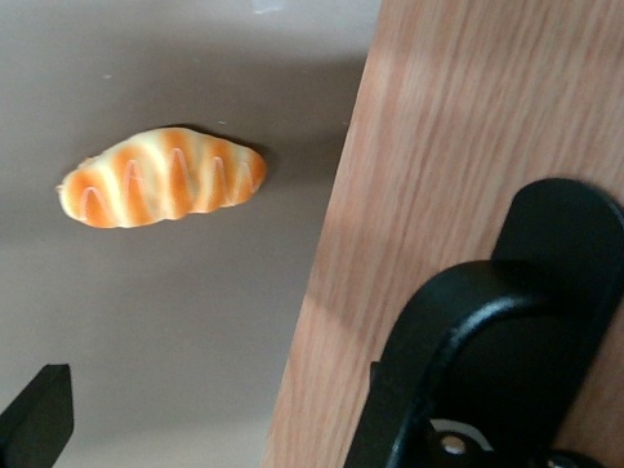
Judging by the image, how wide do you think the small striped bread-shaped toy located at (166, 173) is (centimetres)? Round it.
6 centimetres

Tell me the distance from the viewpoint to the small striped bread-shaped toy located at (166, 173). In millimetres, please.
314 millimetres

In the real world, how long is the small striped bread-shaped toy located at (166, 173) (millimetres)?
134 millimetres

